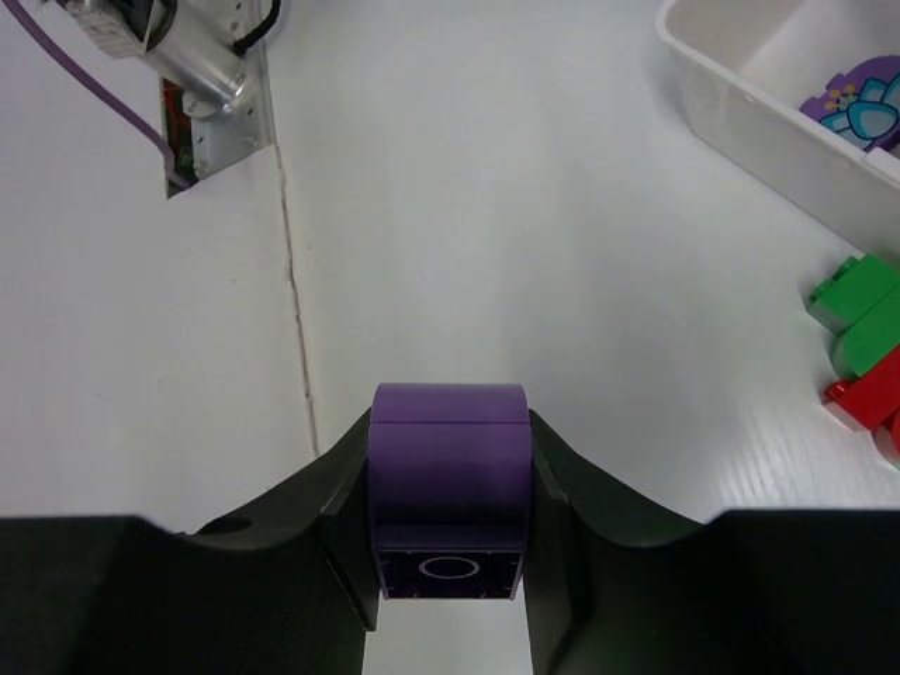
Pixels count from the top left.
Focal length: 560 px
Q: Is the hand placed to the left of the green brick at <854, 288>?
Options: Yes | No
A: Yes
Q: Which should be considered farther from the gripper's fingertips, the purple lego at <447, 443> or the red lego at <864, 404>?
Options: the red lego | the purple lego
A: the red lego
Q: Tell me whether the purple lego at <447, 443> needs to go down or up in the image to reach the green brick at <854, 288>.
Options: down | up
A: up
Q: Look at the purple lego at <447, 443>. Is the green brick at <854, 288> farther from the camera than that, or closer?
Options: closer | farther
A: farther
